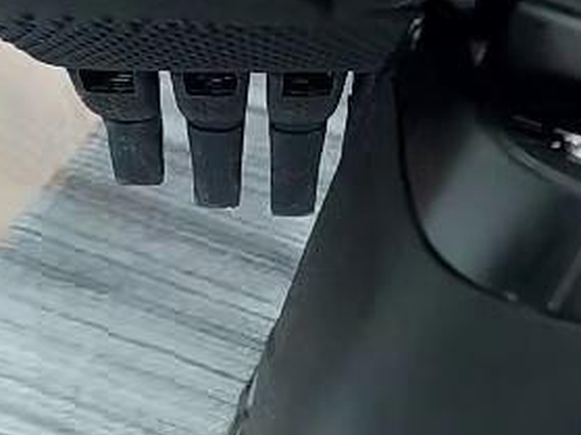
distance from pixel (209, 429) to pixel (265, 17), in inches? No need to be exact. 21
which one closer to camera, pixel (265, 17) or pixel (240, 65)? pixel (265, 17)
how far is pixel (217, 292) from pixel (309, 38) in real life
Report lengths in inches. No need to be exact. 20
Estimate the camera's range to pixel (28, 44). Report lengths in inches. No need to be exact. 3
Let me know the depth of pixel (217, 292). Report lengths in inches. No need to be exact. 22
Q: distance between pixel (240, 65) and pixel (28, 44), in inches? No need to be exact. 1
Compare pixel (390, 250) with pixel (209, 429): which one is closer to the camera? pixel (390, 250)
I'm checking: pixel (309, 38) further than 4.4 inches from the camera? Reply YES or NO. NO
